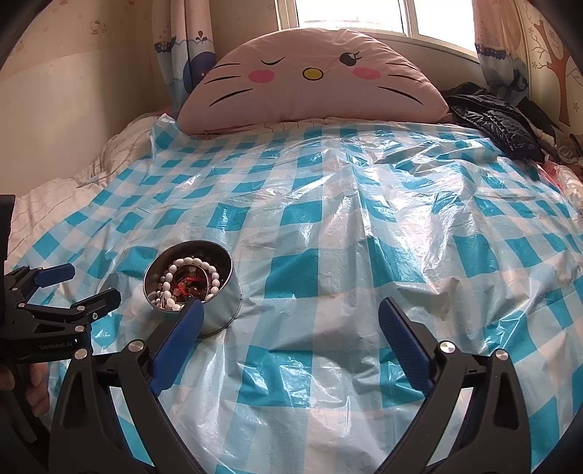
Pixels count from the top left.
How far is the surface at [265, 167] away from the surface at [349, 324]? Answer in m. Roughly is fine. ~0.42 m
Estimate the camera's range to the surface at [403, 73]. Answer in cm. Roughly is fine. It's about 59 cm away.
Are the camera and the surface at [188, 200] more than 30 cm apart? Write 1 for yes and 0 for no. 1
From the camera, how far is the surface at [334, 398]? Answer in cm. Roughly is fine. Roughly 13 cm.
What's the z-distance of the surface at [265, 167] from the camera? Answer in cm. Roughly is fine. Estimated at 50 cm.
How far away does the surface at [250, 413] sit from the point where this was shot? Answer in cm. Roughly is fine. It's roughly 12 cm from the lens.
